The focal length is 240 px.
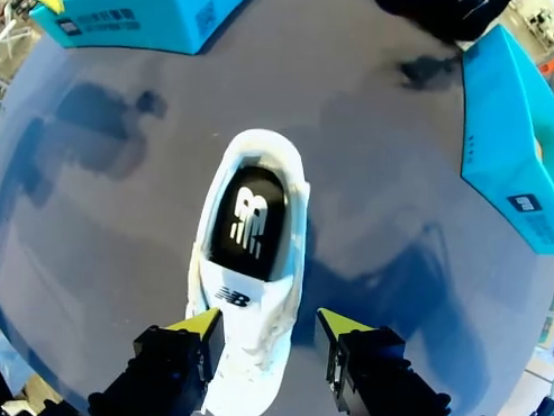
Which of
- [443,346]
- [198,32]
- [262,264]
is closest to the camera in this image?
[262,264]

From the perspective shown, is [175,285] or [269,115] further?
[269,115]

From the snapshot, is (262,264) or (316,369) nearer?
(262,264)

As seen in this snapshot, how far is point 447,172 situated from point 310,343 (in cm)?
29.1

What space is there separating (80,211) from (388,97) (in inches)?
17.10

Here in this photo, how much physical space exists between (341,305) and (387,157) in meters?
0.182

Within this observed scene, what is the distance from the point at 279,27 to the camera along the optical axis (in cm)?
26.9

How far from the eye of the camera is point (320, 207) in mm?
251

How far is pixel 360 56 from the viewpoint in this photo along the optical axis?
0.274 m

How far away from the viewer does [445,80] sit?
0.940 ft

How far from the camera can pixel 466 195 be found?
0.883ft

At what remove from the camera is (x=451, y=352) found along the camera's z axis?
24.8cm

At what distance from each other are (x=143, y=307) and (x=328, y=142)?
0.288 metres

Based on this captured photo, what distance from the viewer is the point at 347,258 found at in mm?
248

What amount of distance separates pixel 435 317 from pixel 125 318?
41.1cm

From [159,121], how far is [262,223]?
0.179 m

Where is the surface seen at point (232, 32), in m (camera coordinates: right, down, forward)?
(-0.061, -0.251, 0.264)

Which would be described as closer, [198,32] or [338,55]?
[198,32]

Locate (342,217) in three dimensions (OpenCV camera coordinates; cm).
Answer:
(7.1, 1.0, 25.2)

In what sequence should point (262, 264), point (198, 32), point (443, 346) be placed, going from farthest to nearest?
point (443, 346), point (198, 32), point (262, 264)

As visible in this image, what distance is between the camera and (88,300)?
0.721ft

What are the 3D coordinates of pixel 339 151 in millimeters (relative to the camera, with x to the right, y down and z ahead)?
(71, -65, 258)

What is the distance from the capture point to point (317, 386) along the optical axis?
0.762 feet
